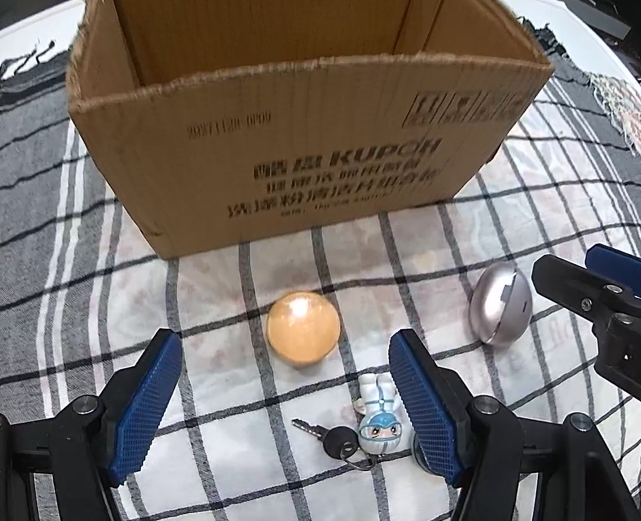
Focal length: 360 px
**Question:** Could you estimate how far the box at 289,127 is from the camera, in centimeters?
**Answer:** 13.6 cm.

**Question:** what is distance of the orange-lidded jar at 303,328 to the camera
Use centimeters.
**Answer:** 18.8 cm.

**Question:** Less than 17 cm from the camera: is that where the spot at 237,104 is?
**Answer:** Yes.

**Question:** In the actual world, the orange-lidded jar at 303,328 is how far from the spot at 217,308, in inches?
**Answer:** 2.7 in.

